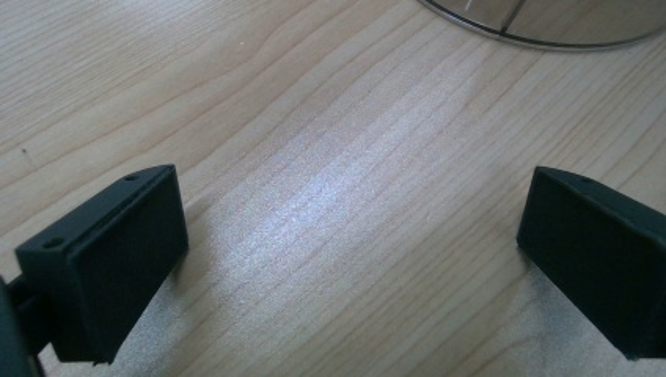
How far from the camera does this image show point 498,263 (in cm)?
9.9

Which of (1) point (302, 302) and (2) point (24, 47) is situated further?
(2) point (24, 47)

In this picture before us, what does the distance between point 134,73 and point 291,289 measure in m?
0.095

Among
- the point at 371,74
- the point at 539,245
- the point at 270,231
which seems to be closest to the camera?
the point at 539,245

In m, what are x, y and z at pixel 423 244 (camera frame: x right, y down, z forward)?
(0.027, 0.016, 0.101)

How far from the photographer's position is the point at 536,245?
8.3 centimetres

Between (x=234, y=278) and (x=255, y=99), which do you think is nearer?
(x=234, y=278)

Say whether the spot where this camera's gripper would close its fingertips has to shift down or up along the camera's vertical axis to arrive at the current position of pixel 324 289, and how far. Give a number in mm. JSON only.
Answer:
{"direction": "down", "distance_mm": 33}

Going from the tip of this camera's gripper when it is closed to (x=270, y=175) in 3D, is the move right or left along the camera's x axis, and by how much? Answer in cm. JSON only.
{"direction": "left", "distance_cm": 2.4}

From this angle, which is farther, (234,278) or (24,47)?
(24,47)

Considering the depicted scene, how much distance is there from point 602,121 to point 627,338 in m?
0.085

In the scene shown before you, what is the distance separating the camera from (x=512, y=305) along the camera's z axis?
9.5 cm

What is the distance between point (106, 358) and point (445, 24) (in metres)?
0.145

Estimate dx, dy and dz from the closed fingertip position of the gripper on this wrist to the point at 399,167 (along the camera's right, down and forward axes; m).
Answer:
(0.017, -0.002, 0.002)

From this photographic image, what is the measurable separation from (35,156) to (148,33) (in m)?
0.058

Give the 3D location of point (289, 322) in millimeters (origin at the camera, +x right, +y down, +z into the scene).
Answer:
(-12, 36, 93)

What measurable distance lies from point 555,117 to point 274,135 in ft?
0.317

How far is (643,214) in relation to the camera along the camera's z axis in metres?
0.062

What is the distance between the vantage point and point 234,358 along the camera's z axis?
89 mm

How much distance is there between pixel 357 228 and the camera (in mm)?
102

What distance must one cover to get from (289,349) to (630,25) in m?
0.169

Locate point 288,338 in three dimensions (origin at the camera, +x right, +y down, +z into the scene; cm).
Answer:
(-1.2, 4.0, 9.1)

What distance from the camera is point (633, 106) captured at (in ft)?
0.391

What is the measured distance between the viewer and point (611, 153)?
113 millimetres

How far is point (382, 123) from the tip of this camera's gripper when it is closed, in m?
0.022

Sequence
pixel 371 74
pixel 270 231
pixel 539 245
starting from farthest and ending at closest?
pixel 371 74 → pixel 270 231 → pixel 539 245

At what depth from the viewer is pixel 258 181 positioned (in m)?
0.107
